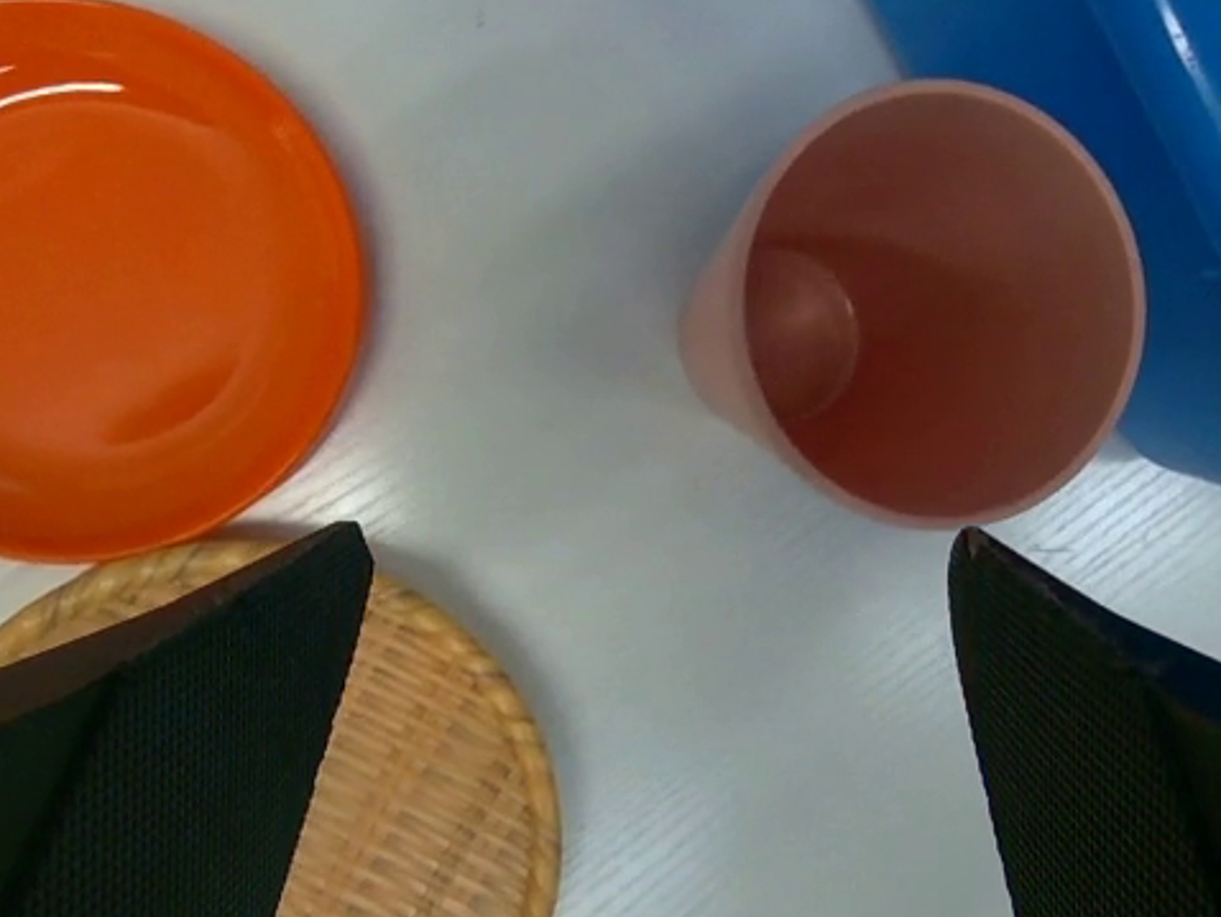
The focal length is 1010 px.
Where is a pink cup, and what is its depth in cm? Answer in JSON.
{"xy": [923, 307], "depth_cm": 27.7}
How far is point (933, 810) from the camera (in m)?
0.333
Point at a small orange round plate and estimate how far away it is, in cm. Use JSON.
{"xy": [103, 269], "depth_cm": 27.4}
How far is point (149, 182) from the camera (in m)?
0.275
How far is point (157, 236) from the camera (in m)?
0.276
